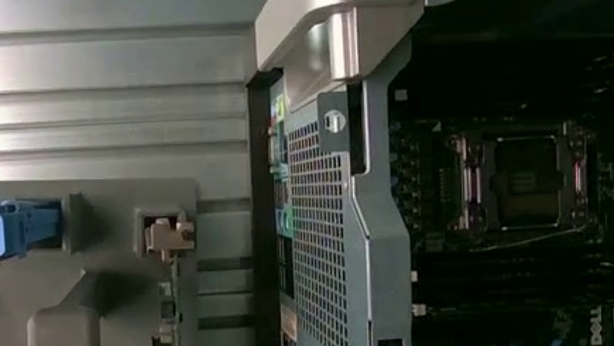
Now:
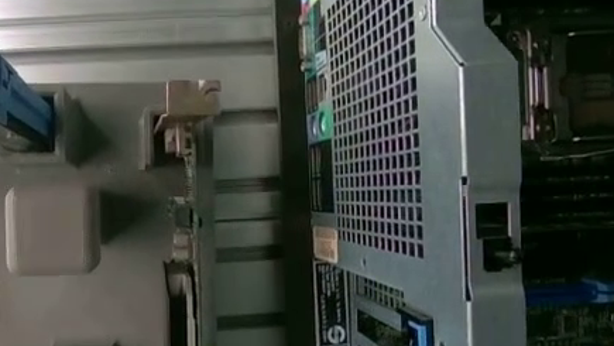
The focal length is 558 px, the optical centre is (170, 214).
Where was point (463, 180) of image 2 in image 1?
[369, 322]
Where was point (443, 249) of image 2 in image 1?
out of view
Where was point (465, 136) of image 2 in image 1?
[370, 290]
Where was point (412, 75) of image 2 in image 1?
[341, 226]
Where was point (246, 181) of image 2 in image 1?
[225, 261]
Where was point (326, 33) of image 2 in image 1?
[288, 151]
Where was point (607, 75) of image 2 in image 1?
[530, 173]
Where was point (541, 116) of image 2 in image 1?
[474, 209]
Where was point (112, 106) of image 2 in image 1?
[110, 198]
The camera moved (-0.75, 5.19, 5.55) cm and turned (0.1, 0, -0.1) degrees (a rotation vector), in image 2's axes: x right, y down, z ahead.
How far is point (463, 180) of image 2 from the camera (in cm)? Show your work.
In image 1: (369, 322)
Lens distortion: small
Without the rotation = (369, 322) rotated by (-0.1, 0, 0.1) degrees = (369, 323)
Disparity in y = 323 − 180 = 143 px
Pixels from centre = 323 − 214 = 109 px
Depth = (focal length × move down − pixels from centre × move ahead) / disparity = (558 × 5.19 − 109 × 5.55) / 143 = (2896.02 − 604.95) / 143 = 2291.07 / 143 = 16.0 cm
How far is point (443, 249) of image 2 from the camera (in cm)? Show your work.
In image 1: out of view, so can't triangulate
Depth ≈ 17.1 cm
